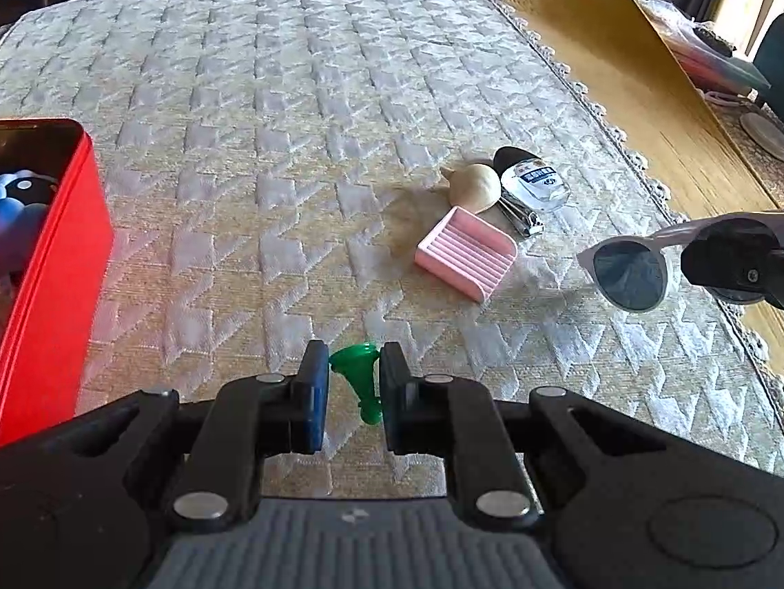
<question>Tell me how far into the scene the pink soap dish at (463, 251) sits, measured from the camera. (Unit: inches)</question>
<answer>That's 10 in.</answer>
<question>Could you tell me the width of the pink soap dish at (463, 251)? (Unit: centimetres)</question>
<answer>Maybe 4 cm.</answer>
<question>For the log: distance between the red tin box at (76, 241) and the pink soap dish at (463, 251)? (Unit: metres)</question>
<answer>I get 0.18 m.</answer>
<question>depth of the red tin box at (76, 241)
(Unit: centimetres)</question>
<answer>The camera is 18 cm from the red tin box at (76, 241).</answer>
